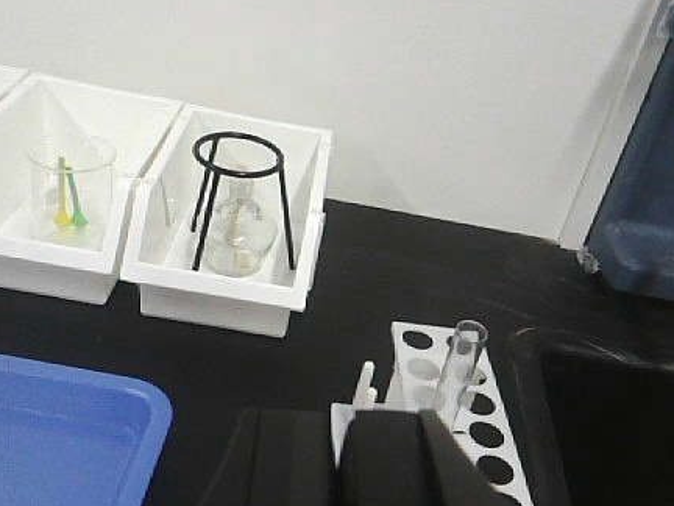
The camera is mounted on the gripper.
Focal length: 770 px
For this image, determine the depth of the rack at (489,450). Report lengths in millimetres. It's roughly 485 millimetres from the lens.
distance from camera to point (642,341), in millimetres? Roughly 775 millimetres from the viewpoint.
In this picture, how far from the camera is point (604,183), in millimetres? 865 millimetres, roughly.
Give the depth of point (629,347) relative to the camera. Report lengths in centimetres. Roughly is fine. Around 76 centimetres.
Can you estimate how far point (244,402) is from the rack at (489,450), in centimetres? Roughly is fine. Close to 21 centimetres.
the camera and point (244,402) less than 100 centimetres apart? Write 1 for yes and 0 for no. 1
